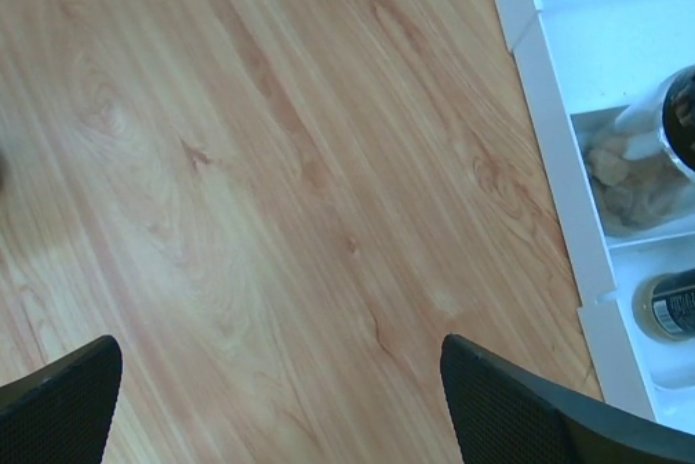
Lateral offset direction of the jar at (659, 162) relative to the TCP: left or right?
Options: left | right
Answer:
right
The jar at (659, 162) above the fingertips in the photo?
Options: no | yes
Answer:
yes
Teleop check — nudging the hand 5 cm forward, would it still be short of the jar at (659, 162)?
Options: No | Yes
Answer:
Yes
